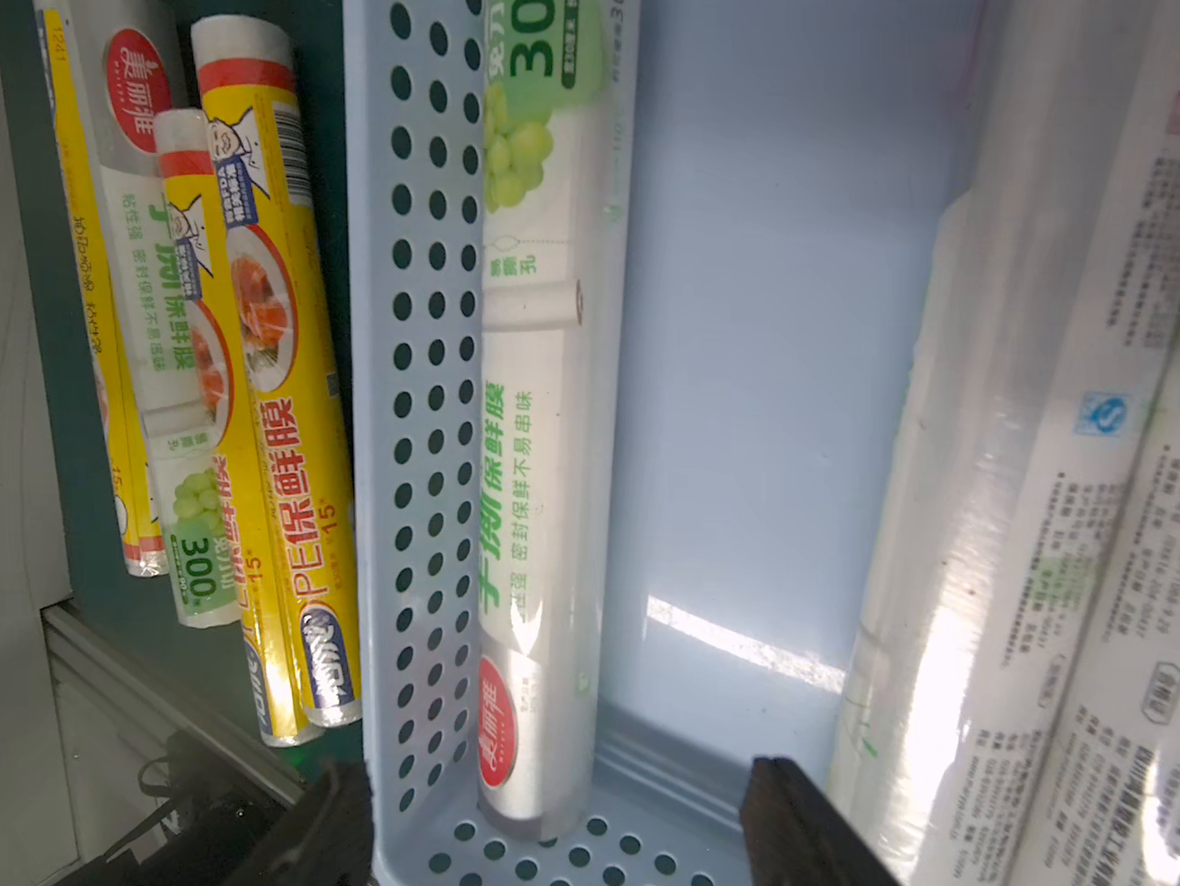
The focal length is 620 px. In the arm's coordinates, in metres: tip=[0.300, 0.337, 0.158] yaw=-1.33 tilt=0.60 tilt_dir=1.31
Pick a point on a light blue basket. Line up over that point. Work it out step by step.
Light blue basket: at (810, 24)
Where the gripper would land: (775, 539)
Gap right in the image ≈ 0.000 m
Gap up in the image ≈ 0.151 m
Image right, in the arm's axes = (cos(yaw), sin(yaw)) = (cos(-1.33), sin(-1.33)) = (0.238, -0.971)
Image up, in the arm's axes = (-sin(yaw), cos(yaw)) = (0.971, 0.238)
Move = gap right * image right + gap up * image up = 0.000 * (0.238, -0.971) + 0.151 * (0.971, 0.238) = (0.147, 0.036) m
New position = tip + move = (0.300, 0.337) + (0.147, 0.036) = (0.447, 0.373) m
Distance to move = sqrt(0.147^2 + 0.036^2) = 0.151 m
Lined up already (within 0.02 m)? 0.151 >= 0.02, so no
